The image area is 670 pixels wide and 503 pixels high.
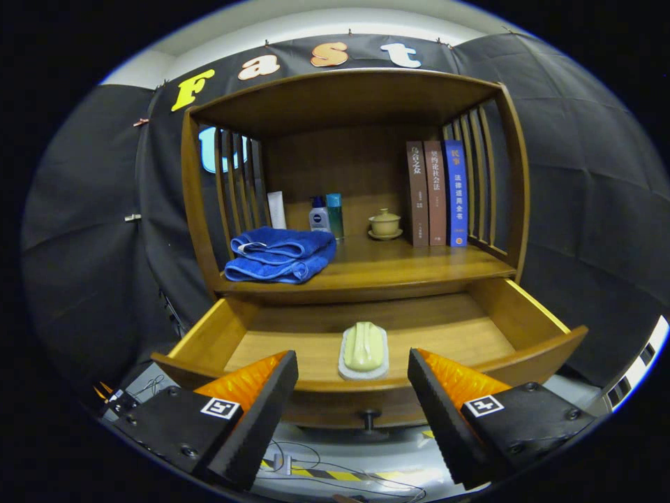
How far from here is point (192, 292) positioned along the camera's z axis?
3.688ft

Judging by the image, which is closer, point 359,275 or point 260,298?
point 359,275

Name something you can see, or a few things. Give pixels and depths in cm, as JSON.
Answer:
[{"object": "countertop", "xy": [391, 268], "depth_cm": 38.3}, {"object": "white tube", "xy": [277, 209], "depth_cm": 59.4}, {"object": "folded blue towel", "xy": [282, 254], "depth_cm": 39.8}, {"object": "white dish", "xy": [363, 351], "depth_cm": 29.5}, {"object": "saucer", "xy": [385, 237], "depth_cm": 55.7}]

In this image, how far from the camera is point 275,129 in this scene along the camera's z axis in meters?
0.509

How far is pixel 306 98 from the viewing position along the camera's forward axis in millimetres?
331

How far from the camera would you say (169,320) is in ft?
3.631

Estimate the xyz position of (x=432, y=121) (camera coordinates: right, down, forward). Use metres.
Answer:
(0.255, -0.417, 0.488)

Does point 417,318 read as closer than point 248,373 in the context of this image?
No

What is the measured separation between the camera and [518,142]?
22.7 centimetres

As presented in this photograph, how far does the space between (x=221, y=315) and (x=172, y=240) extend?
3.248ft

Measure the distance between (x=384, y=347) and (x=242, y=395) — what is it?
0.910 feet

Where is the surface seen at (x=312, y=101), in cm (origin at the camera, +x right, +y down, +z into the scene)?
(-5.2, -33.6, 35.3)

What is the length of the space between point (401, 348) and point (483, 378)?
27.7 centimetres

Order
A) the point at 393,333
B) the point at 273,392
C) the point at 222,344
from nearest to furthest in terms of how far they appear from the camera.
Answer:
1. the point at 273,392
2. the point at 222,344
3. the point at 393,333

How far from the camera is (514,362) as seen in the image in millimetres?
137

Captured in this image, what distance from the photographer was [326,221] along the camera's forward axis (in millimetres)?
599

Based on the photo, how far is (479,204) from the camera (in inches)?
15.94

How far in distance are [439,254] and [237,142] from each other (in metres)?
0.546
